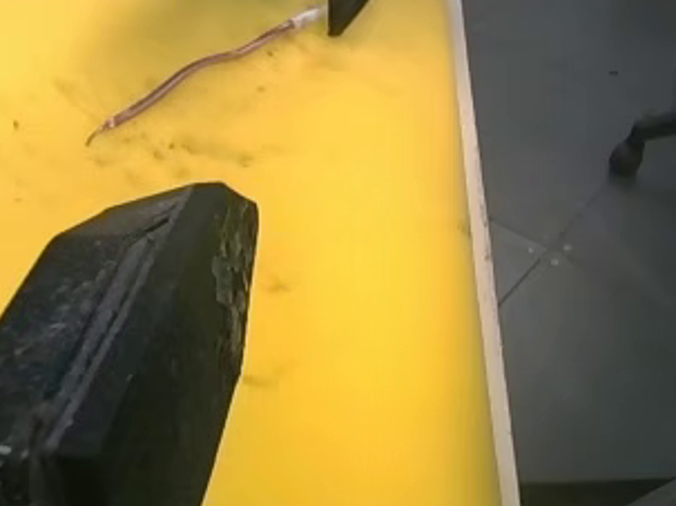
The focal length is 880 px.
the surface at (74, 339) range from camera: 6.8 cm
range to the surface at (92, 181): 27.4 cm
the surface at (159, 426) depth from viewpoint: 7.1 cm
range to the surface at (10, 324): 7.0 cm
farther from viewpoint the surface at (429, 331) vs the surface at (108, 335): the surface at (429, 331)
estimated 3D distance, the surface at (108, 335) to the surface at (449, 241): 19.9 cm
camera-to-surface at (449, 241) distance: 26.0 cm
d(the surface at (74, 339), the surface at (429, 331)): 17.5 cm
